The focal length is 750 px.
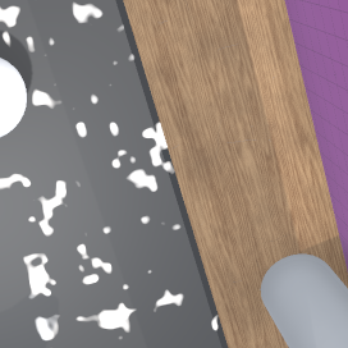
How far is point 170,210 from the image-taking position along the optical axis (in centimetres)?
22.0

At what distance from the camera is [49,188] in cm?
21.2

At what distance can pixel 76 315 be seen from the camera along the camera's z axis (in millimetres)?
225

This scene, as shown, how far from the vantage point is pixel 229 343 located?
972 millimetres

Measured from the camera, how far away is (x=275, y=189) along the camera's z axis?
91.8cm

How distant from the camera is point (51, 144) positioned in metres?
0.21

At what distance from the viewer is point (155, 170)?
215 millimetres
